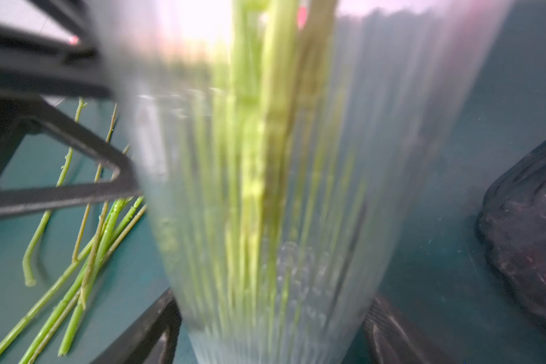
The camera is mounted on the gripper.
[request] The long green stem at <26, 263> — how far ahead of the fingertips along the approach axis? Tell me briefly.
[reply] Something like 0.098 m.
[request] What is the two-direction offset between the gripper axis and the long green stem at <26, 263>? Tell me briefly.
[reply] Go 0.255 m to the left and 0.086 m down.
